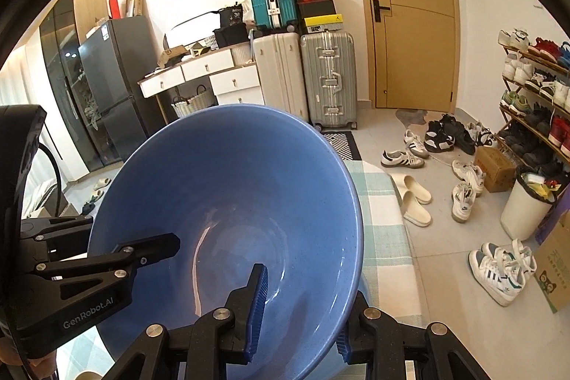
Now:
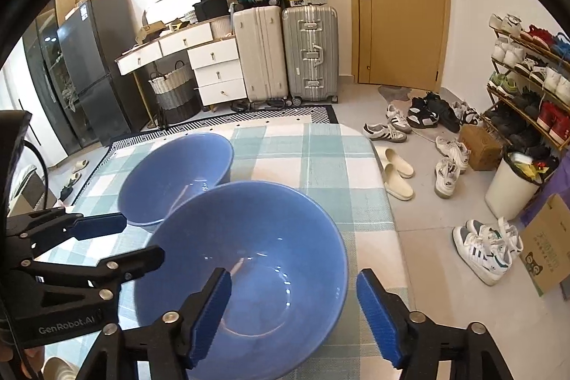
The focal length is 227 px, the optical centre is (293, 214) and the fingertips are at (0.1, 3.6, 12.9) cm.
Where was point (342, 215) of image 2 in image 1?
[367, 251]
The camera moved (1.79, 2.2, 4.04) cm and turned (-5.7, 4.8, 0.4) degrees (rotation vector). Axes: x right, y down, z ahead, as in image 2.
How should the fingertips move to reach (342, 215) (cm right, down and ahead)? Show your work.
Same point in image 1: (367, 251)
Lens distortion: too large to triangulate
Depth ≈ 31.5 cm
Right of the camera ≈ 7.0 cm
Down from the camera ≈ 0.2 cm
From the fingertips = (right, down, depth) − fingertips = (7.0, 0.2, 31.5) − (0.1, 3.6, 12.9) = (6.9, -3.4, 18.6) cm
Between the fingers? no
